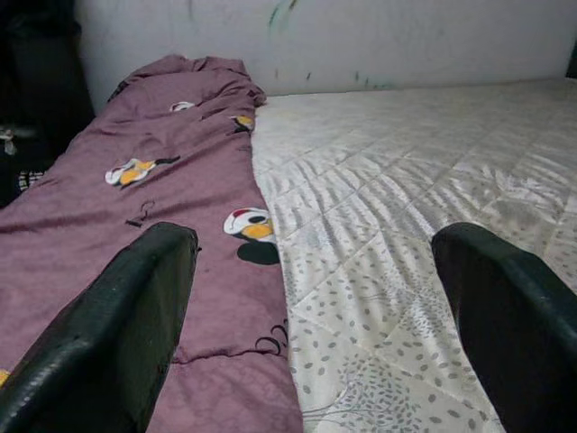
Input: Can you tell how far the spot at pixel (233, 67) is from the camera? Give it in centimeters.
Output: roughly 124cm
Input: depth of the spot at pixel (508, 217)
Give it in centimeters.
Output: roughly 53cm
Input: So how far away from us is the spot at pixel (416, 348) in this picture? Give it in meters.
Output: roughly 0.33m
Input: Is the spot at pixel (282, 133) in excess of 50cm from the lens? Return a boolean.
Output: true
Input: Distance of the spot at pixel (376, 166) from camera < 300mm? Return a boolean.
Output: false
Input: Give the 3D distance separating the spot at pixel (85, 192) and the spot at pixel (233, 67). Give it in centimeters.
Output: roughly 78cm
